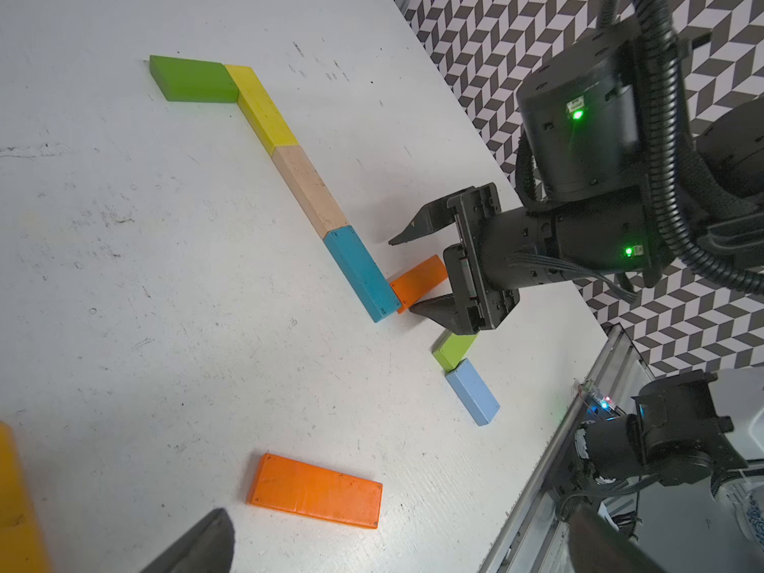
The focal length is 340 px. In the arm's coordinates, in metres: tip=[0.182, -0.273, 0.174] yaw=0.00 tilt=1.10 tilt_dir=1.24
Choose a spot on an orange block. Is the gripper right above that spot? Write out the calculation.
Orange block: pixel (298, 487)
Going straight down, the gripper lands at: (248, 528)
Gap right in the image ≈ 0.025 m
Gap up in the image ≈ 0.022 m
Image right, in the arm's axes = (cos(yaw), sin(yaw)) = (cos(0.00), sin(0.00)) = (1.000, 0.000)
Image up, in the arm's axes = (-sin(yaw), cos(yaw)) = (0.000, 1.000)
Move = gap right · image right + gap up · image up = 0.025 · (1.000, 0.000) + 0.022 · (0.000, 1.000) = (0.025, 0.022) m
Target = tip + move = (0.182, -0.273) + (0.025, 0.022) = (0.207, -0.251) m
Length of the move = √(0.025² + 0.022²) = 0.033 m
Lined up (within 0.02 m)? 0.033 ≥ 0.02, so no
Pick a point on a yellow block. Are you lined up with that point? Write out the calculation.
Yellow block: pixel (257, 106)
Going straight down, the gripper lands at: (248, 528)
Gap right in the image ≈ -0.062 m, ignoring height (the point only appears right of the landing spot because of the viewpoint)
Gap up in the image ≈ 0.330 m
Image right, in the arm's axes = (cos(yaw), sin(yaw)) = (cos(0.00), sin(0.00)) = (1.000, 0.000)
Image up, in the arm's axes = (-sin(yaw), cos(yaw)) = (0.000, 1.000)
Move = gap right · image right + gap up · image up = -0.062 · (1.000, 0.000) + 0.330 · (0.000, 1.000) = (-0.062, 0.330) m
Target = tip + move = (0.182, -0.273) + (-0.062, 0.330) = (0.120, 0.057) m
Length of the move = √((-0.062)² + 0.330²) = 0.336 m
Lined up (within 0.02 m)? 0.336 ≥ 0.02, so no
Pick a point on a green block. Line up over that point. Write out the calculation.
Green block: pixel (190, 81)
Going straight down, the gripper lands at: (248, 528)
Gap right in the image ≈ -0.116 m
Gap up in the image ≈ 0.313 m
Image right, in the arm's axes = (cos(yaw), sin(yaw)) = (cos(0.00), sin(0.00)) = (1.000, 0.000)
Image up, in the arm's axes = (-sin(yaw), cos(yaw)) = (0.000, 1.000)
Move = gap right · image right + gap up · image up = -0.116 · (1.000, 0.000) + 0.313 · (0.000, 1.000) = (-0.116, 0.313) m
Target = tip + move = (0.182, -0.273) + (-0.116, 0.313) = (0.066, 0.040) m
Length of the move = √((-0.116)² + 0.313²) = 0.334 m
Lined up before the move (within 0.02 m)? 0.334 ≥ 0.02, so no
